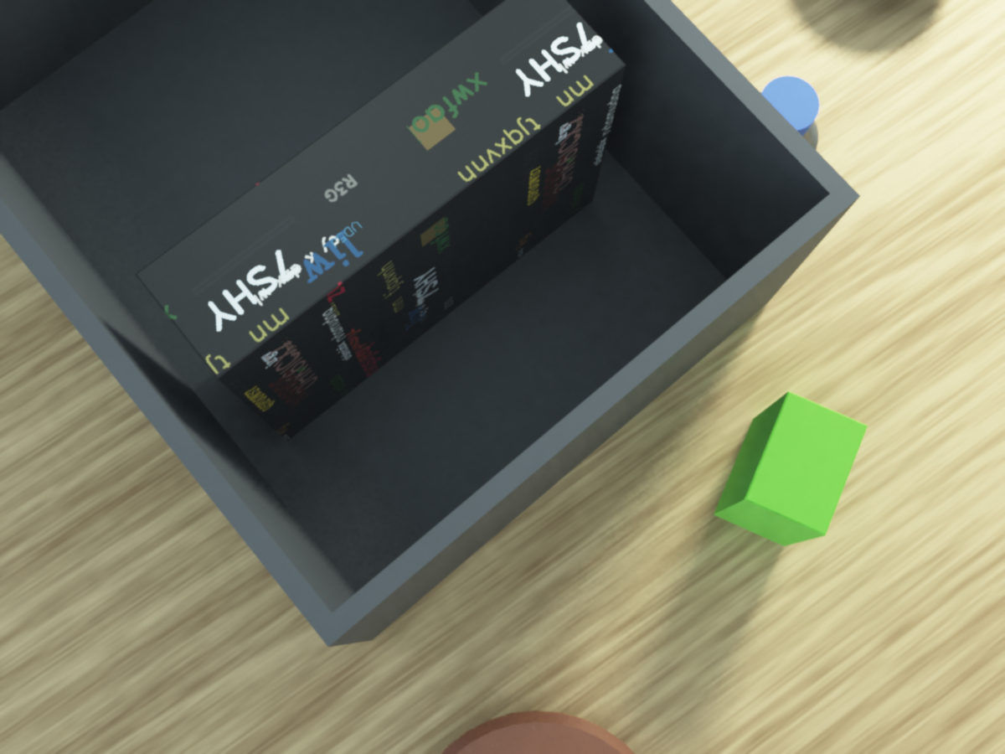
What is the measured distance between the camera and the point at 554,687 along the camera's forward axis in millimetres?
610

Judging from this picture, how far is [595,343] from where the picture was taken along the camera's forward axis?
0.649 m

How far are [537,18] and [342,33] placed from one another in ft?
0.724

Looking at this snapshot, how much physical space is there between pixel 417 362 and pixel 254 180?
0.493ft

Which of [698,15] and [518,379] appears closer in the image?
[518,379]

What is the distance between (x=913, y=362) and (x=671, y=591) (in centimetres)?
19.7

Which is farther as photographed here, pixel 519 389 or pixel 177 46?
pixel 177 46

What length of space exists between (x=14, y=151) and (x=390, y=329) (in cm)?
27.1

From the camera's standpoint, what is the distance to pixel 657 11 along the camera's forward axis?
0.511m

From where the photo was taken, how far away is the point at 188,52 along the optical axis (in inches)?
27.01

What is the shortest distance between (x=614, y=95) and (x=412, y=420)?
0.718 ft

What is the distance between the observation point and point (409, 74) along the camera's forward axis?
50.2 cm

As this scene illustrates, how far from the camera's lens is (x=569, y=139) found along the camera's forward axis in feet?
1.761

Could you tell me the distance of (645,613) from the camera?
619mm

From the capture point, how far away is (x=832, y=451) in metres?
0.558

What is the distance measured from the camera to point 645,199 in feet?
2.193

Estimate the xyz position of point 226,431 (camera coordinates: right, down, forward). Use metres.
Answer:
(-0.158, 0.031, 0.635)

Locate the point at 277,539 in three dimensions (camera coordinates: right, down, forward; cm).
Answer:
(-9.5, 6.9, 47.1)

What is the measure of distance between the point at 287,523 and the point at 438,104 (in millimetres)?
221

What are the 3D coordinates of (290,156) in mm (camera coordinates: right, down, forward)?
(-128, -133, 672)
